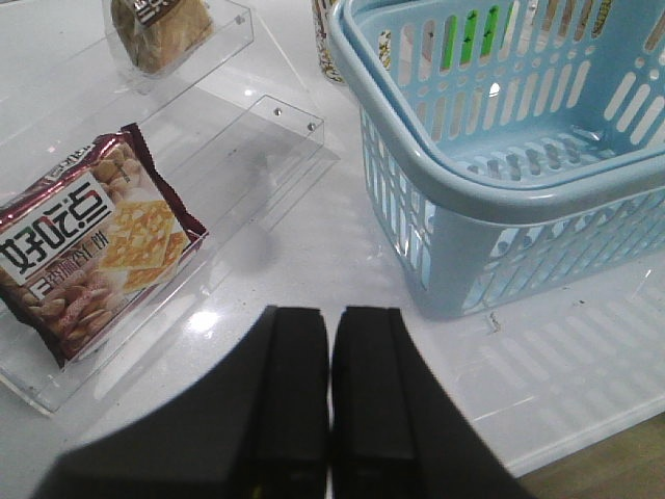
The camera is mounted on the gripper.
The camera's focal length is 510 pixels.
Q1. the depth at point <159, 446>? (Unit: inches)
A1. Around 2.6 in

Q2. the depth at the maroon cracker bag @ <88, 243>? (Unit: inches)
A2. Around 14.2 in

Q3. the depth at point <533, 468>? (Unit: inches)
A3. Around 13.6 in

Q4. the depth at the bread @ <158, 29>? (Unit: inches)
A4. Around 16.0 in

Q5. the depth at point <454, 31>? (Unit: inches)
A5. Around 16.3 in

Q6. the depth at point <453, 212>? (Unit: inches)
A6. Around 10.3 in

